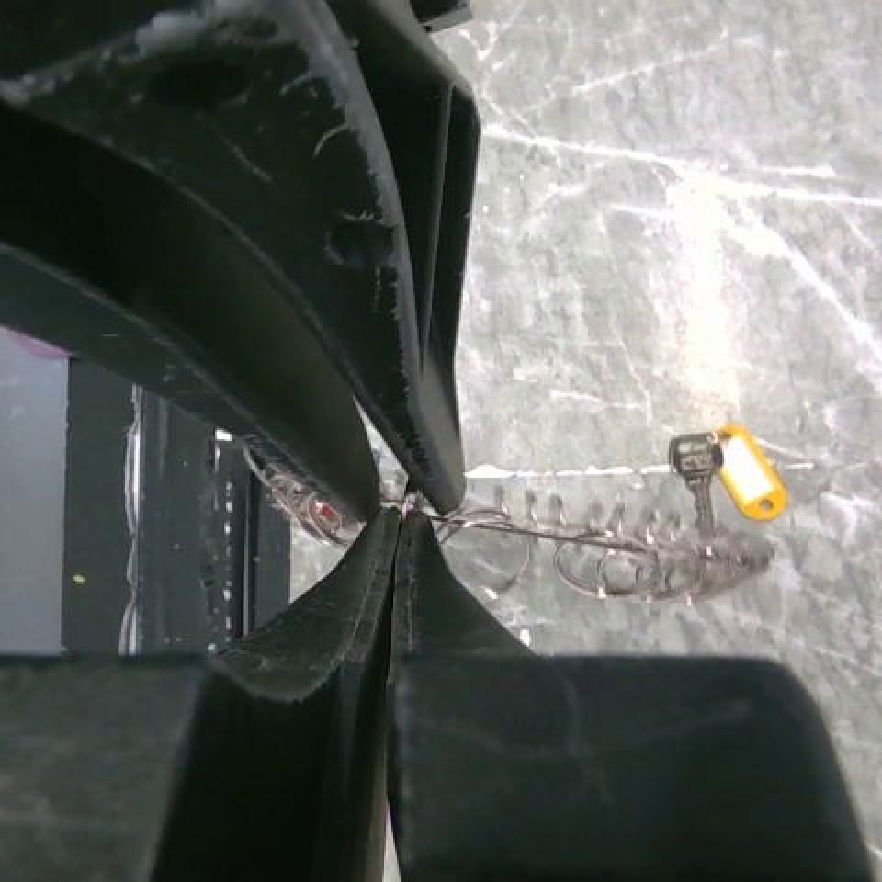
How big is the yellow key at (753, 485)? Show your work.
True span ≈ 4.8 cm
Edges: (719, 431), (773, 517)
Span in the image = sqrt((773 - 719)^2 + (517 - 431)^2) = 102 px
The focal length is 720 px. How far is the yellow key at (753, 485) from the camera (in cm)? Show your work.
Distance from the camera = focal length * true span / span in the image = 720 * 4.8 / 102 = 33.9 cm
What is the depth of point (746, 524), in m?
0.35
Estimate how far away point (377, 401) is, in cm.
11.5
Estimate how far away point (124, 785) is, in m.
0.03
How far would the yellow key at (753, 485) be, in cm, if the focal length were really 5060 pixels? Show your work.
Distance from the camera = focal length * true span / span in the image = 5060 * 4.8 / 102 = 238.1 cm
